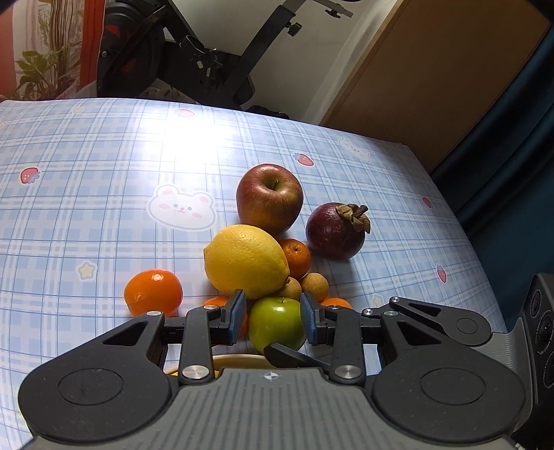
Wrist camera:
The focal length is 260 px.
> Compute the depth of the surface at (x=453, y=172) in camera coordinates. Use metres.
0.544 m
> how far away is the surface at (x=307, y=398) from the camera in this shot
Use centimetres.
5.1 cm
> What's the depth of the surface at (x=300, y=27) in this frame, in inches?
24.2 in
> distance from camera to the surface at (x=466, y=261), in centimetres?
38.3 cm
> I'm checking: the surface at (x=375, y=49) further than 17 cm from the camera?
yes
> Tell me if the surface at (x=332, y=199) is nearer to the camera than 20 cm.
no
